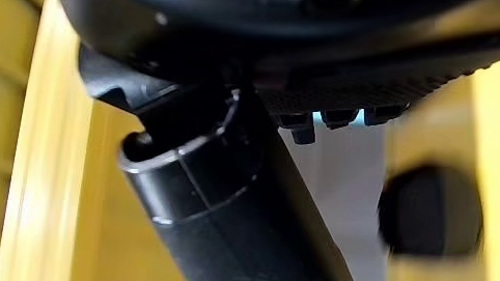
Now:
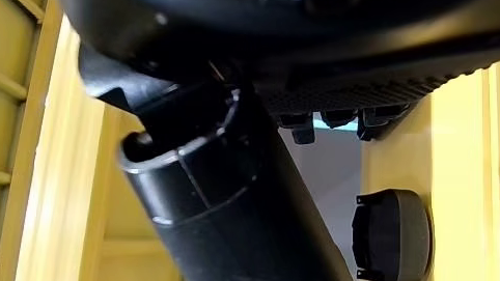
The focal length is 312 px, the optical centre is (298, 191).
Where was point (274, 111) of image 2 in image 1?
on the gripper
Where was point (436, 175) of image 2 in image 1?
[485, 143]
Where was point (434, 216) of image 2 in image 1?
[482, 191]
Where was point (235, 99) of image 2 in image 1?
on the gripper
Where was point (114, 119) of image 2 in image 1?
hidden
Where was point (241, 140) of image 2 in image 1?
on the gripper
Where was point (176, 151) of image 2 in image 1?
on the gripper
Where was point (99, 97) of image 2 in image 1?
on the gripper
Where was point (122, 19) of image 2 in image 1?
on the gripper
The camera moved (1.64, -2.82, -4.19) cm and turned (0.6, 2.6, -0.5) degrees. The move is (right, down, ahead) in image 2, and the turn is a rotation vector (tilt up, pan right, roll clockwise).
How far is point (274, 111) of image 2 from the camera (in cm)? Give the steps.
In image 1: it moves with the camera, so can't triangulate
Estimated depth ≈ 8.4 cm
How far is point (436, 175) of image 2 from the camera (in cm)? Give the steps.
In image 1: (485, 143)
Lens distortion: small
With the camera's turn undone = (485, 143) rotated by (-0.6, -2.6, 0.5) degrees = (466, 149)
Shift in x = 466 − 436 = 30 px
Pixels from centre = 466 − 298 = 168 px
Depth = (focal length × move right − pixels from centre × move ahead) ÷ shift = (312 × 1.64 − 168 × (-4.19)) ÷ 30 = (511.68 − (-703.92)) ÷ 30 = 1215.6 ÷ 30 = 40.5 cm
